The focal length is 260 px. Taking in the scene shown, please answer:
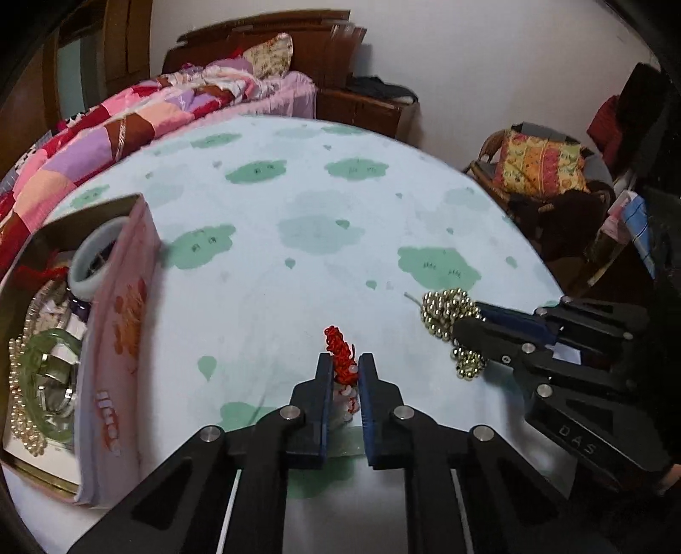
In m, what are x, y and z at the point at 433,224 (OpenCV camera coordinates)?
(0.080, -0.062, 0.220)

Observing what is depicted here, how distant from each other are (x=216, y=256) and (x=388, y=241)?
13.0 cm

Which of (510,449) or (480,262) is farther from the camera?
(480,262)

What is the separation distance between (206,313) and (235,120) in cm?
35.7

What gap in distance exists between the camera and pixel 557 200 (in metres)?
0.628

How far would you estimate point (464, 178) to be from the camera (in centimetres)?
28.6

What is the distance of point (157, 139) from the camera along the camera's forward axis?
0.631 m

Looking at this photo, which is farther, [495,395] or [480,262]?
[480,262]

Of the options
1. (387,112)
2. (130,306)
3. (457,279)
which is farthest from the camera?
(387,112)

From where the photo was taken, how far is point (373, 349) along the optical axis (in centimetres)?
14.4

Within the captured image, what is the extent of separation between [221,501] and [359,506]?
7.0cm

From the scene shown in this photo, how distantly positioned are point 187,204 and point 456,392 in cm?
26.1

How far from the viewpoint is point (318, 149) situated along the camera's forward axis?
0.283 metres

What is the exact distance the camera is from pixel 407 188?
25.1 centimetres

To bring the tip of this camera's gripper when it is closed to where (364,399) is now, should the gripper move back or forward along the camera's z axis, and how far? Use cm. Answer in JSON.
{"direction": "back", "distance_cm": 3.9}

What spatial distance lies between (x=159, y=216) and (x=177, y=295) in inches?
4.05

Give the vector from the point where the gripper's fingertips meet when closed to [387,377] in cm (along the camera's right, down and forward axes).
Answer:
(2.4, 1.0, 0.4)

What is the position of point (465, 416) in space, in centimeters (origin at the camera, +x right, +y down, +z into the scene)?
(6.7, 6.7, 12.3)

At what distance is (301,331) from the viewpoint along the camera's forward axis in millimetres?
145

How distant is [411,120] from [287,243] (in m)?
1.757

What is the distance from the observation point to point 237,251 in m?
0.177

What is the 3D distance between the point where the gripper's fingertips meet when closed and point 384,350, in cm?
2.8

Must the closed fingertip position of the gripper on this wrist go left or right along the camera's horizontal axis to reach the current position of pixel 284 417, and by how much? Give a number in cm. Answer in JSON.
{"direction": "left", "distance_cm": 1.9}

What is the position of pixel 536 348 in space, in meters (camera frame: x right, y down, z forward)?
(0.095, 0.027, 0.102)

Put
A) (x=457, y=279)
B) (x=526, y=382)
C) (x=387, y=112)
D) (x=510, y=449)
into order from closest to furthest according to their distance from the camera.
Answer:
(x=510, y=449)
(x=526, y=382)
(x=457, y=279)
(x=387, y=112)

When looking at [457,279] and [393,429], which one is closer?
[393,429]

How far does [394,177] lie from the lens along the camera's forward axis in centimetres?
26.1
